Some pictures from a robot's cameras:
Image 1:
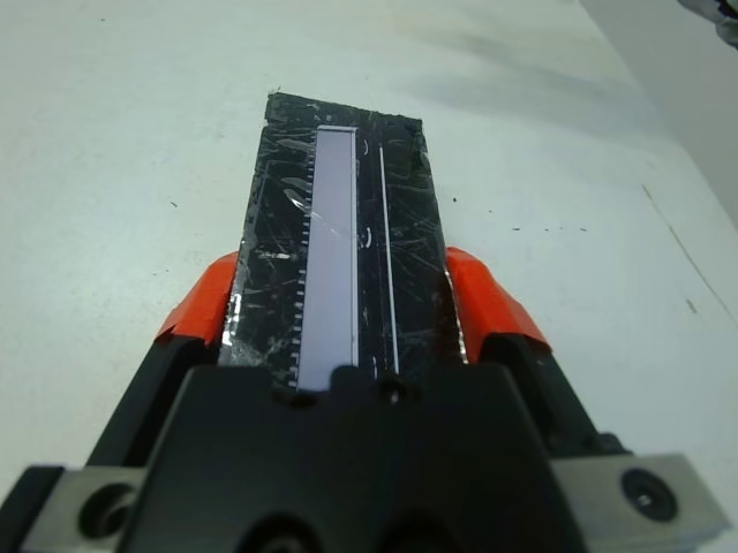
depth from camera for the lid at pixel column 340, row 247 Maybe 4.3 inches.
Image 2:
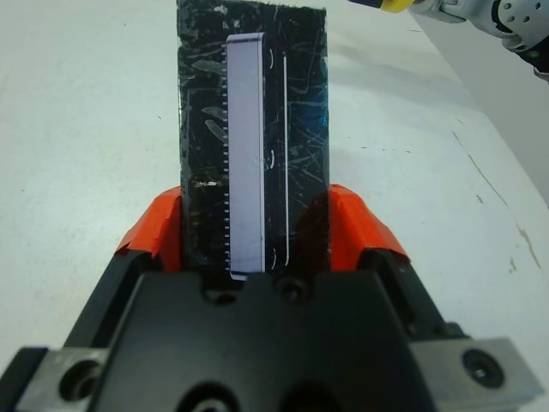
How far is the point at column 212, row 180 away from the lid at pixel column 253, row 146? Roughly 0.8 inches.
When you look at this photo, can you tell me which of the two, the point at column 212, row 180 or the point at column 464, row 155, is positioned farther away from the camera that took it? That's the point at column 464, row 155.
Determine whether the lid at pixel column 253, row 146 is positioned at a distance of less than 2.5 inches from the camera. no
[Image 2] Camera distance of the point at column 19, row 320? I'd estimate 3.7 inches.
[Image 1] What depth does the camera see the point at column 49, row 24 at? Around 7.5 inches.
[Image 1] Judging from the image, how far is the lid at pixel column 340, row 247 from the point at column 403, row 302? Best guess: 1.0 inches.
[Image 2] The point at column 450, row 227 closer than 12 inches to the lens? yes
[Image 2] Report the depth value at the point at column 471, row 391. Around 1.7 inches.
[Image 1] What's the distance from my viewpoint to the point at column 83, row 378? Its depth is about 4.3 inches.
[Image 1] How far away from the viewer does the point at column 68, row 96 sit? It's roughly 6.6 inches from the lens.
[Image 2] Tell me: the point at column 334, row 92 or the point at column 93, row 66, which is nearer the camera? That would be the point at column 93, row 66.
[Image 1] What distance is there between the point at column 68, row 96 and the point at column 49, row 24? About 2.9 inches, straight-line.
